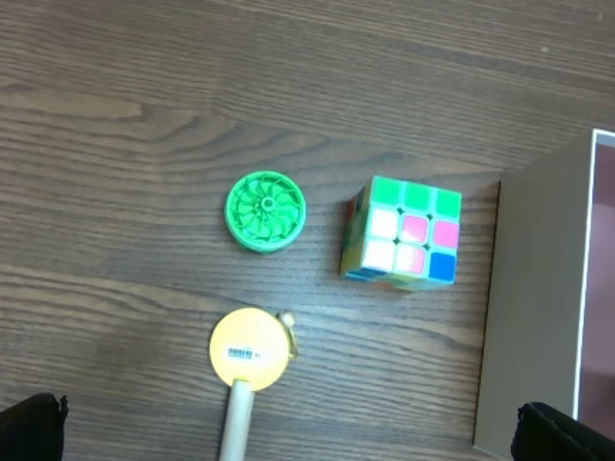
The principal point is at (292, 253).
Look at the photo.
(1) Express the green round disc's location in a fingertip-centered frame whose axes match the camera (x right, y down, z forward). Units: meters.
Solution: [-0.015, -0.067, 0.200]
